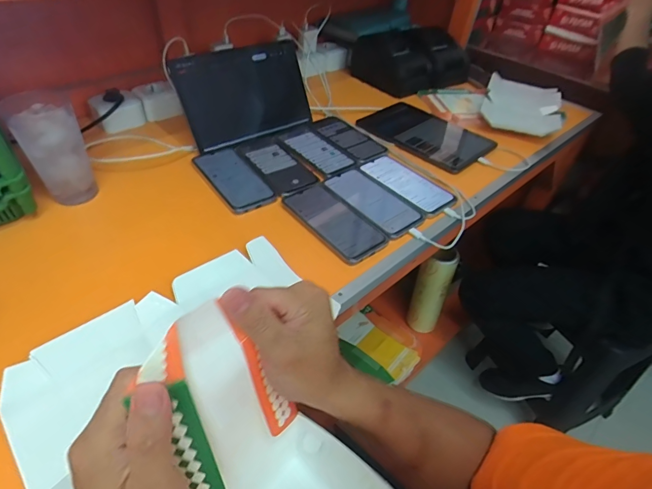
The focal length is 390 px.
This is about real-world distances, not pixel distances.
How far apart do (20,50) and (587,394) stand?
5.056 feet

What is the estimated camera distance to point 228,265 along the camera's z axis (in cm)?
50.6

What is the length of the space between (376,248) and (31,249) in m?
0.462

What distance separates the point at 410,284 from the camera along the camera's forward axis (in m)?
1.130

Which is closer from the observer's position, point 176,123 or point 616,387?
point 176,123

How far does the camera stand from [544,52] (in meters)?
1.502

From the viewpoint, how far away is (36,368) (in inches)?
15.45

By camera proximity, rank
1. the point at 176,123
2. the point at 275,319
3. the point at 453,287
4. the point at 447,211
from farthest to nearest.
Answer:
the point at 453,287 > the point at 176,123 > the point at 447,211 > the point at 275,319

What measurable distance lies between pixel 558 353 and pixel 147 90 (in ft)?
3.959

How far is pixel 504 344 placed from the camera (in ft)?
3.698

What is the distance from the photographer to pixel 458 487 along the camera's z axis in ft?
1.220

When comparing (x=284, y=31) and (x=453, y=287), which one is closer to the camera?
(x=284, y=31)

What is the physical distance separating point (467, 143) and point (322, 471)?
716 millimetres

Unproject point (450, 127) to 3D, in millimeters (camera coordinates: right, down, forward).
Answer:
(268, -252, 846)

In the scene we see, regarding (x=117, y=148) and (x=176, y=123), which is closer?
(x=117, y=148)

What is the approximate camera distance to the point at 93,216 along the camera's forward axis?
0.585 metres

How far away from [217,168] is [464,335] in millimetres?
1057

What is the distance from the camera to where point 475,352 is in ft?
4.468

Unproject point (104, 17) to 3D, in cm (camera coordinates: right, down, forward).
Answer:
(-41.9, -43.1, 74.3)

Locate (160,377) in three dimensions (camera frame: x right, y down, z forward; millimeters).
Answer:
(-97, 78, 230)

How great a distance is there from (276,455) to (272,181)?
16.76 inches

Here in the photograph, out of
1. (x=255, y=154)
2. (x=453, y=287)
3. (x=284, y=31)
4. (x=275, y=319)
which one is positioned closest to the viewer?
(x=275, y=319)

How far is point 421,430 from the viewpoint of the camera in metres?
0.358
